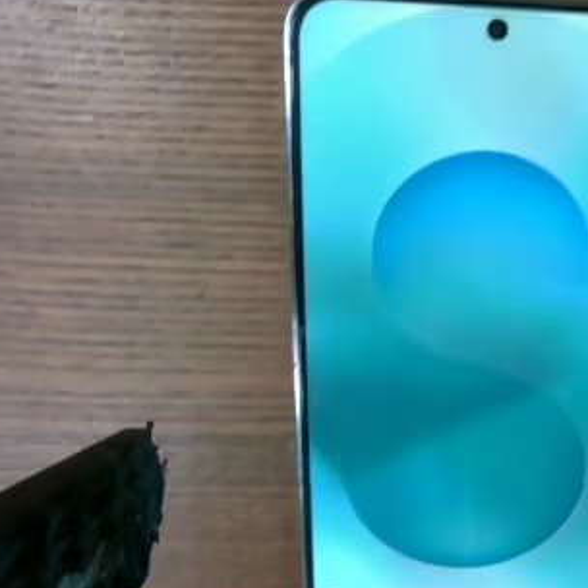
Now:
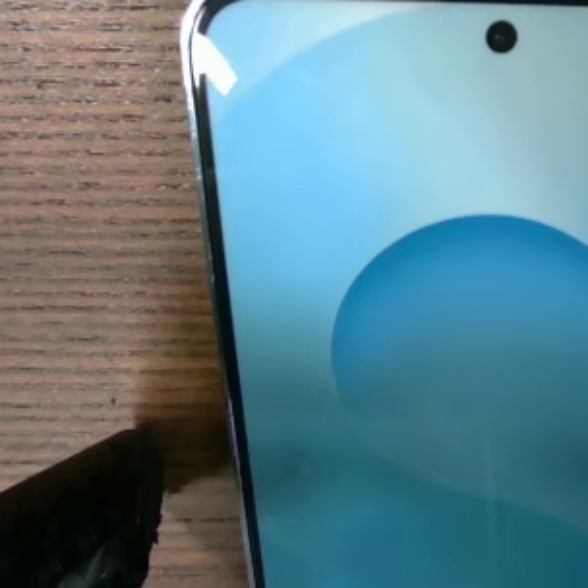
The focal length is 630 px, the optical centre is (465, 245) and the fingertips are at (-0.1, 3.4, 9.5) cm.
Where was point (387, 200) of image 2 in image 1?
[416, 139]
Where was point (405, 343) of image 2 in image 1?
[424, 247]
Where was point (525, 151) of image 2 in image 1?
[511, 107]
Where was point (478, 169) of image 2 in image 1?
[479, 118]
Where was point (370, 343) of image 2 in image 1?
[401, 245]
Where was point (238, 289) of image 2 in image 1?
[309, 203]
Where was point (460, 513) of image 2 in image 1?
[462, 380]
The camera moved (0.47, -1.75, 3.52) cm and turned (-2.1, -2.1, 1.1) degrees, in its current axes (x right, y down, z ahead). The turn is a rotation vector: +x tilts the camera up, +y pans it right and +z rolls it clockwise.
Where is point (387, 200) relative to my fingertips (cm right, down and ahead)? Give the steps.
In image 1: (416, 139)
Lens distortion: small
Corrected for the turn = (416, 139) rotated by (2.1, 2.1, -1.1) degrees = (437, 116)
Parallax in y = 116 - 200 = -84 px
Pixels from centre = 116 - 245 = -129 px
Depth = (focal length * move down - pixels from centre * move ahead) / parallax = (630 * (-1.75) - (-129) * 3.52) / (-84) = (-1102.5 - (-454.08)) / (-84) = -648.42 / (-84) = 7.7 cm
Right of the camera = (x - centre x) * depth / focal length = (387 - 465) * 7.7 / 630 = -1.0 cm
Down from the camera = (y - centre y) * depth / focal length = (200 - 245) * 7.7 / 630 = -0.6 cm
From the fingertips = (right, down, depth) - fingertips = (-1.0, -0.6, 7.7) - (-0.1, 3.4, 9.5) = (-0.9, -4.0, -1.8) cm
Between the fingers? no
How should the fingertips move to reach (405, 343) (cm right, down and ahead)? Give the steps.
In image 1: (424, 247)
Lens distortion: small
Corrected for the turn = (424, 247) rotated by (2.1, 2.1, -1.1) degrees = (447, 224)
Parallax in y = 224 - 343 = -119 px
Pixels from centre = 224 - 245 = -21 px
Depth = (focal length * move down - pixels from centre * move ahead) / parallax = (630 * (-1.75) - (-21) * 3.52) / (-119) = (-1102.5 - (-73.92)) / (-119) = -1028.58 / (-119) = 8.6 cm
Right of the camera = (x - centre x) * depth / focal length = (405 - 465) * 8.6 / 630 = -0.8 cm
Down from the camera = (y - centre y) * depth / focal length = (343 - 245) * 8.6 / 630 = 1.3 cm
From the fingertips = (right, down, depth) - fingertips = (-0.8, 1.3, 8.6) - (-0.1, 3.4, 9.5) = (-0.7, -2.1, -0.9) cm
Between the fingers? no
